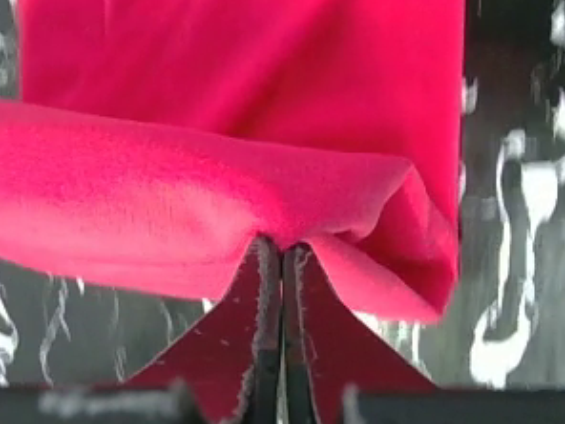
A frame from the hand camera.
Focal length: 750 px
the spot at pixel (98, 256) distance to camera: 6.6 inches
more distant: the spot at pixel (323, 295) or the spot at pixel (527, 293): the spot at pixel (527, 293)
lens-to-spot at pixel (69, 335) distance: 16.5 inches
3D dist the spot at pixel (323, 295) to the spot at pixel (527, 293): 8.2 inches
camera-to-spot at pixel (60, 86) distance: 14.2 inches
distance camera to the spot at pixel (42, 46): 14.2 inches
